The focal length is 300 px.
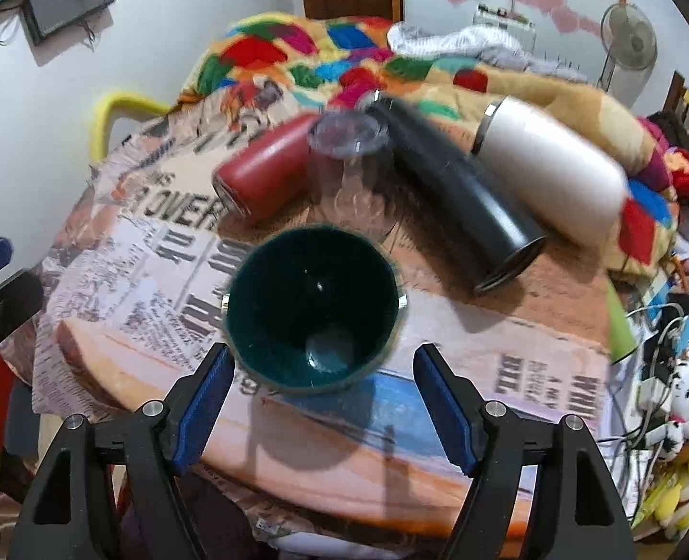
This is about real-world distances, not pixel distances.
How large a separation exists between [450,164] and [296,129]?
126mm

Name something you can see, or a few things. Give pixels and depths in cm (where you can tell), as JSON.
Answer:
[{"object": "white flask", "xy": [556, 173], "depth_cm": 17.6}, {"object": "red flask", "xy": [265, 180], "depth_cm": 21.0}, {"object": "upside-down clear glass", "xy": [352, 163]}, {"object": "black flask", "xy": [455, 201], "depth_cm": 17.9}]

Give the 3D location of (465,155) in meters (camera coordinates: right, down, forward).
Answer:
(0.088, -0.088, 0.189)

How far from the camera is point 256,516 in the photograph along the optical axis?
257mm

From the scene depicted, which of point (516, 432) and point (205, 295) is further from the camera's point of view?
point (205, 295)

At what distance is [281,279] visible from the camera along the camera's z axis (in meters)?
0.14

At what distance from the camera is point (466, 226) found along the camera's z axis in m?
0.17

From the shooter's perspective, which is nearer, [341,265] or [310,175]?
[341,265]

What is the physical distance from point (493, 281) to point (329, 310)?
0.12 m

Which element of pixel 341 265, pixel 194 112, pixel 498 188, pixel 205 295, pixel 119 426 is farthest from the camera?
pixel 194 112

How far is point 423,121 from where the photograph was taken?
21.2 cm

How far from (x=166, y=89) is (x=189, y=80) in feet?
2.48

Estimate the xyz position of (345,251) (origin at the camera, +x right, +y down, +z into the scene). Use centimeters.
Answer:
(0.0, -1.3, 13.6)

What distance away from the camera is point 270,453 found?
160 millimetres

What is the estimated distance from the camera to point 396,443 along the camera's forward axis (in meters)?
0.16

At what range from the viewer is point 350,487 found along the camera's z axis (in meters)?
0.15

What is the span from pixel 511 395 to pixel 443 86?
24.59 inches

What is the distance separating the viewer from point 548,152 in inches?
6.89
